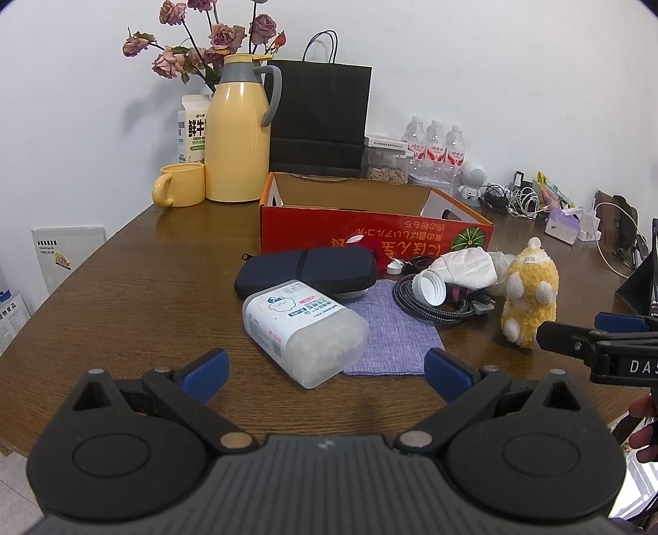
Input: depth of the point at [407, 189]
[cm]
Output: about 59.4 centimeters
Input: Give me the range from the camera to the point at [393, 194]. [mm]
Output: about 597 millimeters
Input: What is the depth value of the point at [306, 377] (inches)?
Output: about 8.1 inches
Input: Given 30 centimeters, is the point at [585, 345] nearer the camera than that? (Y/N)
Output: Y
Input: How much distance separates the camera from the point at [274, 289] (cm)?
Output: about 25.6 centimeters
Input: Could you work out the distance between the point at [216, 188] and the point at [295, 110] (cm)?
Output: about 27.5 centimeters
